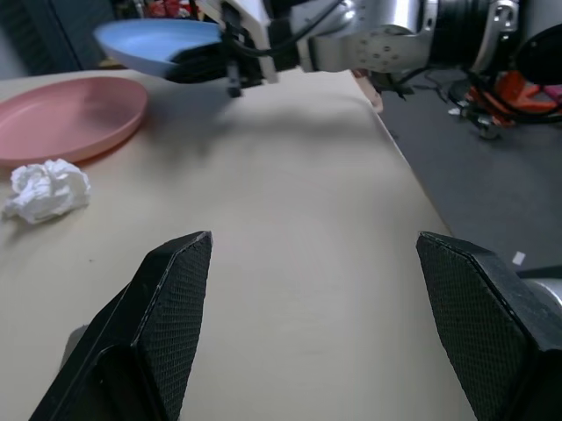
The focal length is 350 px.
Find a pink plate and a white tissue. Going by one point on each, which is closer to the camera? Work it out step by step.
Pink plate: pixel (73, 120), depth ~ 41.6 cm
White tissue: pixel (51, 189), depth ~ 27.6 cm
Depths: 27.6 < 41.6
Answer: white tissue
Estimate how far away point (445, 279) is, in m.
0.085
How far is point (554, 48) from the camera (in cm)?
25.0
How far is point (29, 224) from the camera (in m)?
0.294
